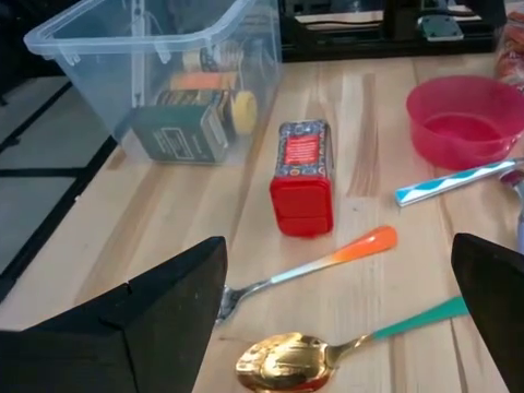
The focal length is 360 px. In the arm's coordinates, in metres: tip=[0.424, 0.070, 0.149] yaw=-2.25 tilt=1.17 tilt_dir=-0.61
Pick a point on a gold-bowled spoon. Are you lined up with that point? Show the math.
Gold-bowled spoon: at (288, 364)
Spot straight below the gripper: below the image
Gap right in the image ≈ -0.048 m
Gap up in the image ≈ 0.020 m
Image right, in the arm's axes = (cos(yaw), sin(yaw)) = (cos(-2.25), sin(-2.25)) = (-0.628, -0.778)
Image up, in the arm's axes = (-sin(yaw), cos(yaw)) = (0.778, -0.628)
Move = gap right * image right + gap up * image up = -0.048 * (-0.628, -0.778) + 0.020 * (0.778, -0.628) = (0.046, 0.025) m
Goal = tip + move = (0.424, 0.070) + (0.046, 0.025) = (0.470, 0.095) m
Distance to move = sqrt(0.046^2 + 0.025^2) = 0.052 m
Lined up (within 0.02 m)? 0.052 >= 0.02, so no
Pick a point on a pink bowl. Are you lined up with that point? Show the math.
Pink bowl: at (471, 112)
Spot straight below the gripper: below the image
Gap right in the image ≈ 0.143 m
Gap up in the image ≈ 0.289 m
Image right, in the arm's axes = (cos(yaw), sin(yaw)) = (cos(-2.25), sin(-2.25)) = (-0.628, -0.778)
Image up, in the arm's axes = (-sin(yaw), cos(yaw)) = (0.778, -0.628)
Move = gap right * image right + gap up * image up = 0.143 * (-0.628, -0.778) + 0.289 * (0.778, -0.628) = (0.135, -0.293) m
Goal = tip + move = (0.424, 0.070) + (0.135, -0.293) = (0.559, -0.223) m
Distance to move = sqrt(0.135^2 + (-0.293)^2) = 0.323 m
Lined up (within 0.02 m)? 0.323 >= 0.02, so no
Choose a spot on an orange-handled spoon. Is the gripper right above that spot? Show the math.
Orange-handled spoon: at (376, 241)
Spot straight below the gripper: below the image
Gap right in the image ≈ 0.017 m
Gap up in the image ≈ 0.123 m
Image right, in the arm's axes = (cos(yaw), sin(yaw)) = (cos(-2.25), sin(-2.25)) = (-0.628, -0.778)
Image up, in the arm's axes = (-sin(yaw), cos(yaw)) = (0.778, -0.628)
Move = gap right * image right + gap up * image up = 0.017 * (-0.628, -0.778) + 0.123 * (0.778, -0.628) = (0.085, -0.090) m
Goal = tip + move = (0.424, 0.070) + (0.085, -0.090) = (0.509, -0.020) m
Distance to move = sqrt(0.085^2 + (-0.090)^2) = 0.124 m
Lined up (within 0.02 m)? 0.124 >= 0.02, so no
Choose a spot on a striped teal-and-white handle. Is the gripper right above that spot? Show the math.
Striped teal-and-white handle: at (424, 190)
Spot straight below the gripper: below the image
Gap right in the image ≈ 0.066 m
Gap up in the image ≈ 0.170 m
Image right, in the arm's axes = (cos(yaw), sin(yaw)) = (cos(-2.25), sin(-2.25)) = (-0.628, -0.778)
Image up, in the arm's axes = (-sin(yaw), cos(yaw)) = (0.778, -0.628)
Move = gap right * image right + gap up * image up = 0.066 * (-0.628, -0.778) + 0.170 * (0.778, -0.628) = (0.091, -0.158) m
Goal = tip + move = (0.424, 0.070) + (0.091, -0.158) = (0.515, -0.088) m
Distance to move = sqrt(0.091^2 + (-0.158)^2) = 0.182 m
Lined up (within 0.02 m)? 0.182 >= 0.02, so no
